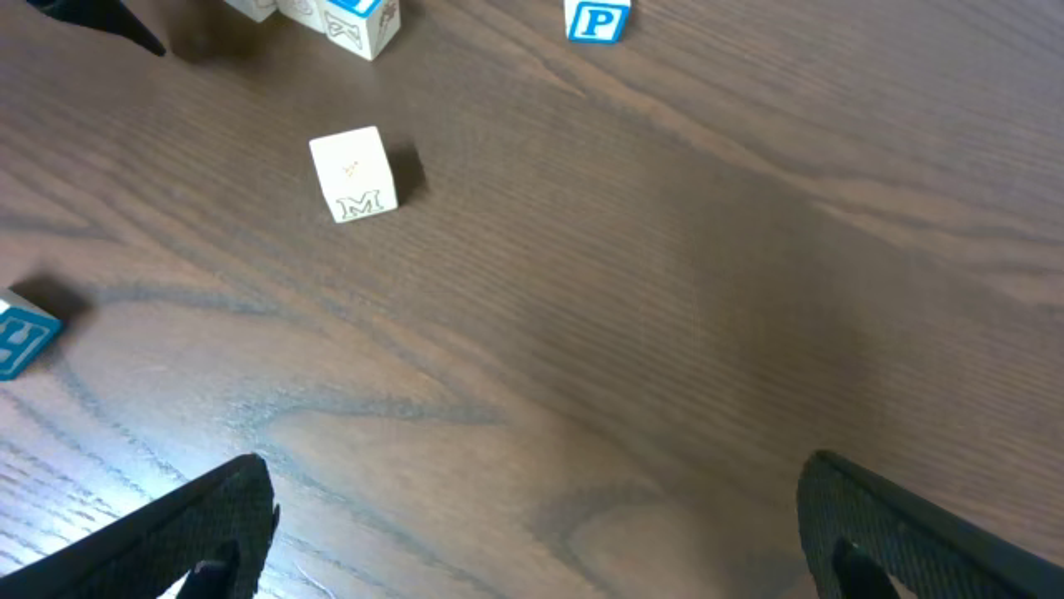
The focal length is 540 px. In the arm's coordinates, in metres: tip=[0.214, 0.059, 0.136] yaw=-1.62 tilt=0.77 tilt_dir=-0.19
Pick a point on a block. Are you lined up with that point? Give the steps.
Block: at (349, 155)
Where the gripper would land if it went straight down: (480, 489)
Error right in the image ~ -0.066 m
Error up in the image ~ 0.139 m
Image right, in the arm's axes = (cos(yaw), sin(yaw)) = (cos(-1.62), sin(-1.62)) = (-0.049, -0.999)
Image up, in the arm's axes = (-sin(yaw), cos(yaw)) = (0.999, -0.049)
Move = error right * image right + error up * image up = -0.066 * (-0.049, -0.999) + 0.139 * (0.999, -0.049) = (0.142, 0.059) m
New position = tip + move = (0.214, 0.059) + (0.142, 0.059) = (0.356, 0.118) m
Distance to move = sqrt(0.142**2 + 0.059**2) = 0.154 m
Lined up (within 0.02 m)? 0.154 >= 0.02, so no
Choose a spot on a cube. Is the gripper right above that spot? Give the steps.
Cube: at (374, 25)
Where the gripper would land if it went straight down: (480, 489)
Error right in the image ~ -0.064 m
Error up in the image ~ 0.221 m
Image right, in the arm's axes = (cos(yaw), sin(yaw)) = (cos(-1.62), sin(-1.62)) = (-0.049, -0.999)
Image up, in the arm's axes = (-sin(yaw), cos(yaw)) = (0.999, -0.049)
Move = error right * image right + error up * image up = -0.064 * (-0.049, -0.999) + 0.221 * (0.999, -0.049) = (0.224, 0.053) m
New position = tip + move = (0.214, 0.059) + (0.224, 0.053) = (0.438, 0.112) m
Distance to move = sqrt(0.224**2 + 0.053**2) = 0.230 m
Lined up (within 0.02 m)? 0.230 >= 0.02, so no
